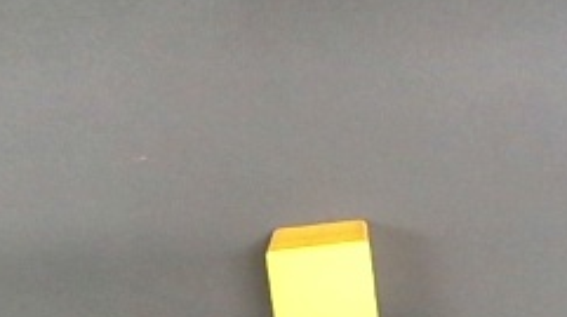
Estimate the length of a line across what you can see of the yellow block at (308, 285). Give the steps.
True size ≈ 4.9 cm
Edges: (272, 290), (372, 278)
Size in the image = √((372 − 272)² + (290 − 278)²) = 101 px
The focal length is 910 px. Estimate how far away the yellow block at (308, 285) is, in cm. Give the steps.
Distance = focal length × true size ÷ size in the image = 910 × 4.9 ÷ 101 = 44.1 cm
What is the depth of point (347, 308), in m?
0.443
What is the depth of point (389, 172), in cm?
48.3
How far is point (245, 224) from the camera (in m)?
0.489
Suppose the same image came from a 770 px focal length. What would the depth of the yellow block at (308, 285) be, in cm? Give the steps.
Distance = focal length × true size ÷ size in the image = 770 × 4.9 ÷ 101 = 37.4 cm
